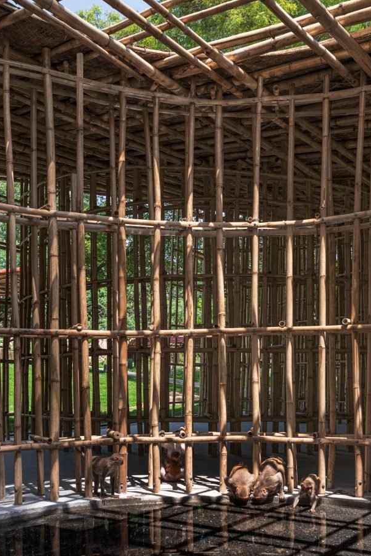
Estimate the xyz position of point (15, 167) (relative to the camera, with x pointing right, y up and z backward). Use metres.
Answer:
(-2.45, 1.59, -9.69)

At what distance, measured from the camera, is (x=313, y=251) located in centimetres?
884

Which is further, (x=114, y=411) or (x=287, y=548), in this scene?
(x=114, y=411)

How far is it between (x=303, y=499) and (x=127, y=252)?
11823mm

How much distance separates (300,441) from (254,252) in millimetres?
1909

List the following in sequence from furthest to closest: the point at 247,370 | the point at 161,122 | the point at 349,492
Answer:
the point at 247,370, the point at 161,122, the point at 349,492

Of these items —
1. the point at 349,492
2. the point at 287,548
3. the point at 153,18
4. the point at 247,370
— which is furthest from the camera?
the point at 247,370

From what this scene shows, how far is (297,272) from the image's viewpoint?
963 cm

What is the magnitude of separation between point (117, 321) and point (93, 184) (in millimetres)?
3147

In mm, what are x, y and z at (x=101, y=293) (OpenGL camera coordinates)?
(-2923, -531, -23237)

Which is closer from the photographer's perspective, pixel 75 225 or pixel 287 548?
pixel 287 548

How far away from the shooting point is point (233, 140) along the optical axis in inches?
317

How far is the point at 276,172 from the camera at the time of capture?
9.05 metres

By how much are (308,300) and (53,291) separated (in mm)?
3710

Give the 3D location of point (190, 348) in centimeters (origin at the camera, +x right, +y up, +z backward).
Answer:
(5, -70, -654)

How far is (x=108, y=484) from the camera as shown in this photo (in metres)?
6.50

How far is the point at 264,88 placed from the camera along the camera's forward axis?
22.7 ft

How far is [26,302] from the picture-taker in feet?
30.7

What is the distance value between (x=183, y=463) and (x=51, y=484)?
2246 mm

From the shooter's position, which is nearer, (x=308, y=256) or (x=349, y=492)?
(x=349, y=492)

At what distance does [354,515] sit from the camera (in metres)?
5.52

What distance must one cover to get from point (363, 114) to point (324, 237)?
47.8 inches

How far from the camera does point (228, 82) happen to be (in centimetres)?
676
